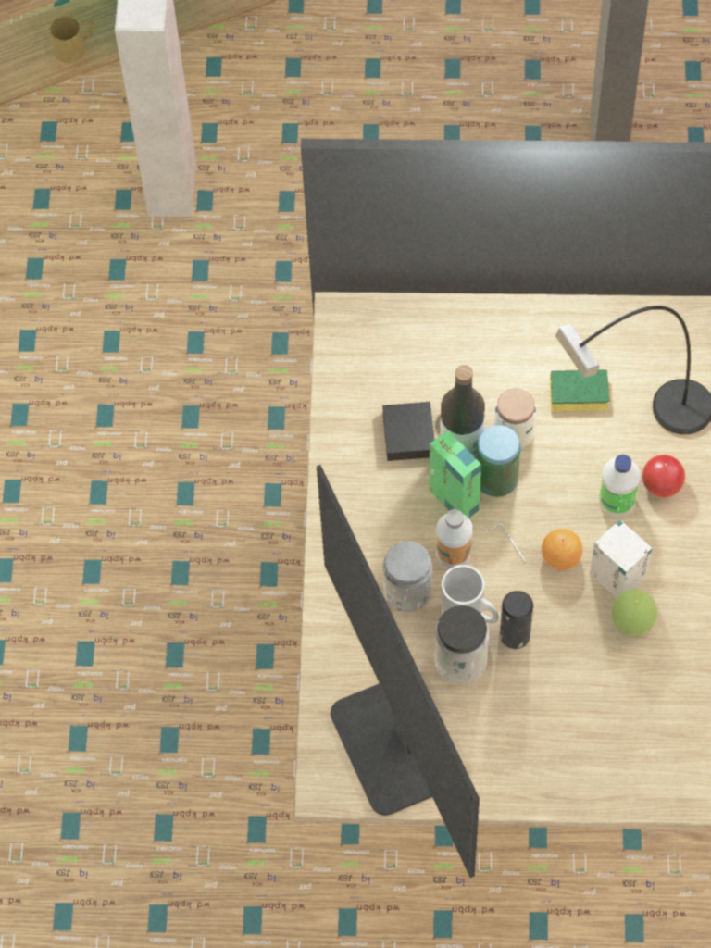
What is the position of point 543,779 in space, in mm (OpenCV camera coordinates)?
(313, 509, 4066)

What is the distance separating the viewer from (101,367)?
5.479m

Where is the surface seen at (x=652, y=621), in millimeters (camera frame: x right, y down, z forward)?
(502, 250, 4136)

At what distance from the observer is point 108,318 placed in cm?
553.6

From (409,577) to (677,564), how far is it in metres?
0.486

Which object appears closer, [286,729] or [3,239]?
[286,729]

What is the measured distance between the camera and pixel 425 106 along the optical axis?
5.781 m

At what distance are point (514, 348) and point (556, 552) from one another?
17.57 inches

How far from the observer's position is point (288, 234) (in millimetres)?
5627

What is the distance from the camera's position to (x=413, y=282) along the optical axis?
454.0 cm

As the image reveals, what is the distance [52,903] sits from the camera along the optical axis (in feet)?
16.131

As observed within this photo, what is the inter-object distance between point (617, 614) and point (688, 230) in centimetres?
72.2

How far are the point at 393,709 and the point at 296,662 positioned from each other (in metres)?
1.194

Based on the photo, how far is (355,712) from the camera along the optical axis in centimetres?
411.8

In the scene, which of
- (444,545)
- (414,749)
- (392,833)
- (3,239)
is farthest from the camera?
(3,239)

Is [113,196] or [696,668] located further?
[113,196]

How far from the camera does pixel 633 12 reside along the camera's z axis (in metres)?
5.151
